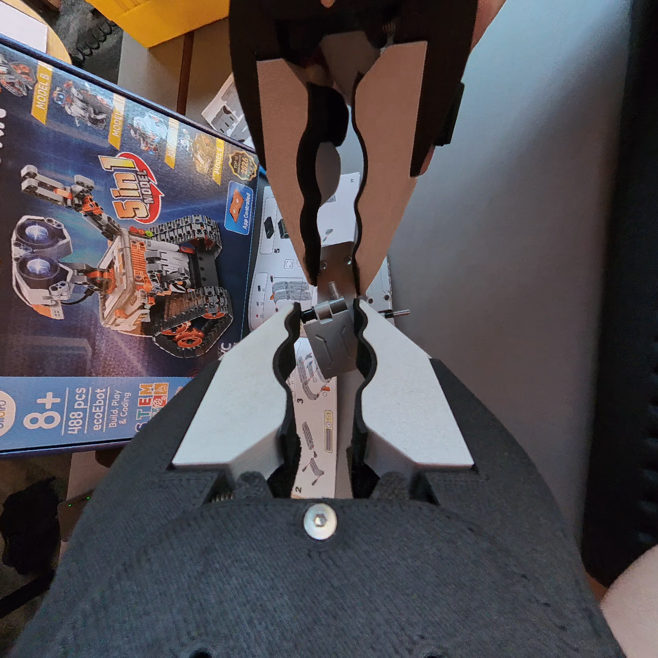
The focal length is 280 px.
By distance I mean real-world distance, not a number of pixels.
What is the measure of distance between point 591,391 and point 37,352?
0.45 m

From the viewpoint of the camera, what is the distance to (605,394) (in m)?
0.20

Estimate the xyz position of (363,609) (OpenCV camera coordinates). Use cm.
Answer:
(0.5, 4.1, 4.1)

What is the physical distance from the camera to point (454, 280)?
261 millimetres

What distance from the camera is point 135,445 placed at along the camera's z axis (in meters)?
0.07

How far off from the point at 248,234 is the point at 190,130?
10.9 cm

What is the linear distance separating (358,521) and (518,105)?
0.35 meters

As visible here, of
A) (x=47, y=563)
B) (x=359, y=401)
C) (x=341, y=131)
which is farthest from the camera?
(x=47, y=563)

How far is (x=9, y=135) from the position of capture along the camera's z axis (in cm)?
21.0

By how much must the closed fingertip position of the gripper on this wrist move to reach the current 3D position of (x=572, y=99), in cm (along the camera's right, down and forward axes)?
(20.6, -17.9, 8.0)

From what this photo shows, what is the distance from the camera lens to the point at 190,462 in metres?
0.06

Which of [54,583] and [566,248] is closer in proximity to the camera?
[54,583]

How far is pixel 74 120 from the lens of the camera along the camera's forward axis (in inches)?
9.01

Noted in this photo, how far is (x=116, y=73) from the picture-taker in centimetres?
166.2

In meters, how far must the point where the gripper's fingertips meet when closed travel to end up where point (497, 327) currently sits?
0.18

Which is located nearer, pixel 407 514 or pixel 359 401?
pixel 407 514

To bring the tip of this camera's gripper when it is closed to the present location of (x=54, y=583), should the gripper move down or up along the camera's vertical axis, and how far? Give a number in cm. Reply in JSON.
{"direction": "down", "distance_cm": 5.7}

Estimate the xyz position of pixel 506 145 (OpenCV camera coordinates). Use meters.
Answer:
(0.161, -0.166, 0.250)

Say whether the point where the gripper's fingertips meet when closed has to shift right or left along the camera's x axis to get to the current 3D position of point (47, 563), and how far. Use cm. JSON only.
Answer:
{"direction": "left", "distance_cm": 168.9}

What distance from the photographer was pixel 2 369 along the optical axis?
0.703 feet

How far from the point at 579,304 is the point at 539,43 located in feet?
0.77

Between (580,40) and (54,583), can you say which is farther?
(580,40)

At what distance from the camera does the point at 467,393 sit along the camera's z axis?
0.08m

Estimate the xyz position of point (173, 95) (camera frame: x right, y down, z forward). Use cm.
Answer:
(-23.8, -35.8, 42.4)

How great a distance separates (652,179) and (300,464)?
385 mm

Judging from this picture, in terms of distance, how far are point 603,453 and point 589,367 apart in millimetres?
63

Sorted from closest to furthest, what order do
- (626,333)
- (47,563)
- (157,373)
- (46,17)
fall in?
(626,333), (157,373), (47,563), (46,17)
